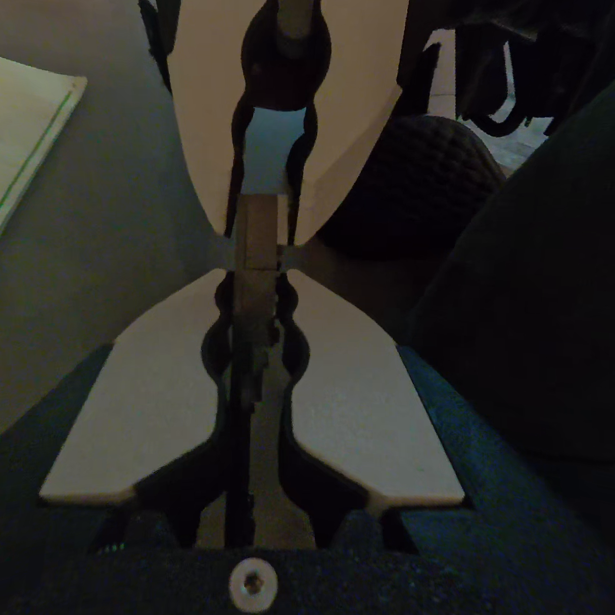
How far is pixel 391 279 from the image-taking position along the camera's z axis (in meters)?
0.30

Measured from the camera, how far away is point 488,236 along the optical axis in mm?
242

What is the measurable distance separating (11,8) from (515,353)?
18.13 inches

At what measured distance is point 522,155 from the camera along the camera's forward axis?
128.9 cm

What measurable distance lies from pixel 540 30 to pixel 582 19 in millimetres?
28

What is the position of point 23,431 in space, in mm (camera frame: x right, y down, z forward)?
(-51, 22, 67)

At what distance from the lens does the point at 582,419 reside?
174 millimetres

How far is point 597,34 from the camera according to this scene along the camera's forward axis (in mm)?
303

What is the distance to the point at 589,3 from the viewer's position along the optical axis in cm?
29.4

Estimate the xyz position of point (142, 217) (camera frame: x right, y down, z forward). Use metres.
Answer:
(-0.114, -0.062, 0.267)

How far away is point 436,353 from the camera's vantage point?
248mm

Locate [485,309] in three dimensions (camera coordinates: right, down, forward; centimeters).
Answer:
(9.2, 0.0, 22.8)

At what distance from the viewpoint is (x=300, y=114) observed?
354 millimetres

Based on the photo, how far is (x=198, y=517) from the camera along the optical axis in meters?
0.20

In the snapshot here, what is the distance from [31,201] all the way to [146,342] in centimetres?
22.8
